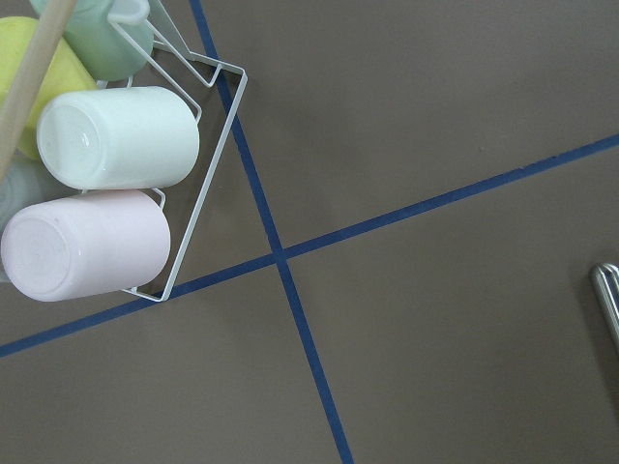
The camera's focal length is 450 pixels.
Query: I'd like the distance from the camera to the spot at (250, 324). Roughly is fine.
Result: 0.40 metres
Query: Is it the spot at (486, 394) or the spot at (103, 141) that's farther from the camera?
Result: The spot at (486, 394)
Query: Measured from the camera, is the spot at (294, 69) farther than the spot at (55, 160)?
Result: Yes
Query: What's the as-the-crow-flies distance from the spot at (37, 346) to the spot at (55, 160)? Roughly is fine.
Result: 0.22 metres
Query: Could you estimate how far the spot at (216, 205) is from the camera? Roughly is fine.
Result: 0.42 metres
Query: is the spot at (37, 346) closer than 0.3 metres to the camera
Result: No
